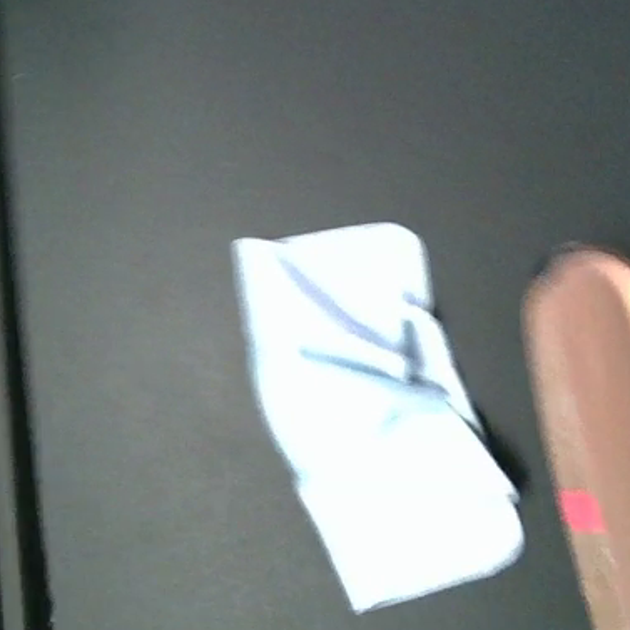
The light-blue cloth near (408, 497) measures 65 millimeters across.
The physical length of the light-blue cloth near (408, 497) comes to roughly 131 millimeters.
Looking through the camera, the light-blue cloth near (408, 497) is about 243 millimeters away.
